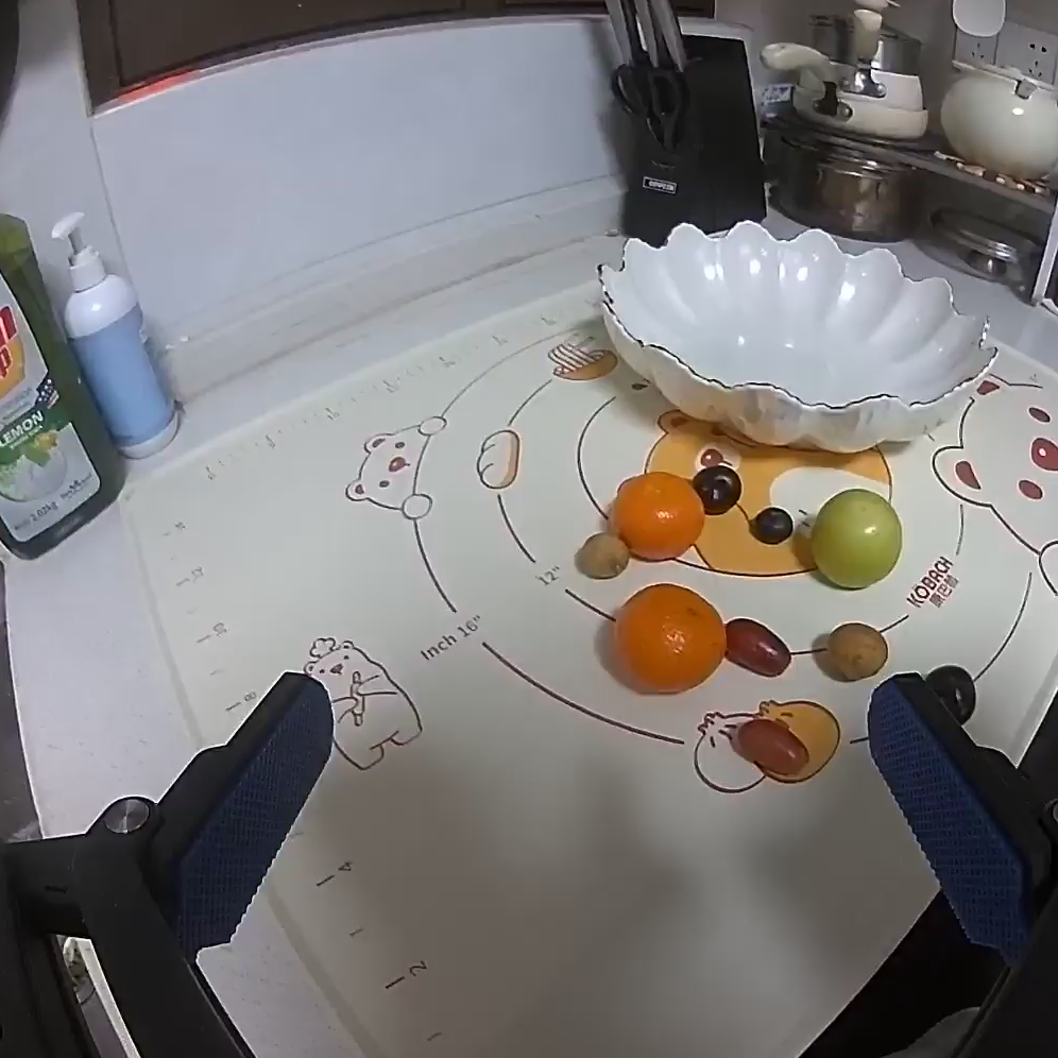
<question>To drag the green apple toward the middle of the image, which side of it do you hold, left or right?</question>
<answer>left</answer>
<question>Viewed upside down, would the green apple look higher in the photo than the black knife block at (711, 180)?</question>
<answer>yes</answer>
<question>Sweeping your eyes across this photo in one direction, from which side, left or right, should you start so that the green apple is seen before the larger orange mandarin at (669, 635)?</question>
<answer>right</answer>
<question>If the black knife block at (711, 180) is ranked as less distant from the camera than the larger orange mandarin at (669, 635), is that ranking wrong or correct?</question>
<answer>wrong</answer>
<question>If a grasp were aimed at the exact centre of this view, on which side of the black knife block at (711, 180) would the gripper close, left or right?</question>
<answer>left</answer>
